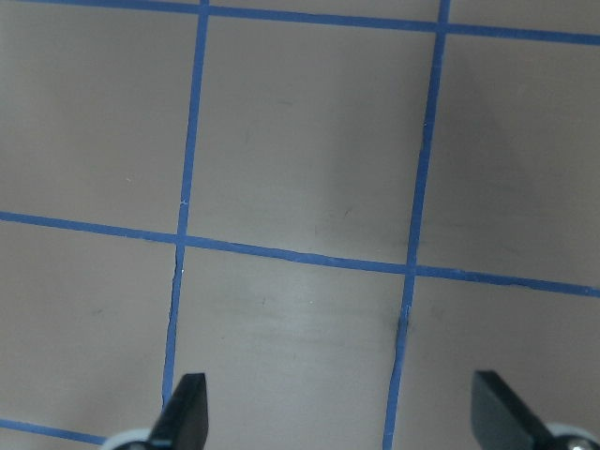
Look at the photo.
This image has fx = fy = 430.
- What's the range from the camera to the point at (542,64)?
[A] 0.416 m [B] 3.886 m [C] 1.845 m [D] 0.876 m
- A
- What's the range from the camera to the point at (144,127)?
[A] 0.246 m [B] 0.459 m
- B
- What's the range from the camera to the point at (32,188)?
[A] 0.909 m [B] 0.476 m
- B
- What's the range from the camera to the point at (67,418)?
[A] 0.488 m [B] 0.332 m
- A
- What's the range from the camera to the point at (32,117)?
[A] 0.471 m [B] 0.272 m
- A
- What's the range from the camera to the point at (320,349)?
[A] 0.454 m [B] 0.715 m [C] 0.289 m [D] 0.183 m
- A
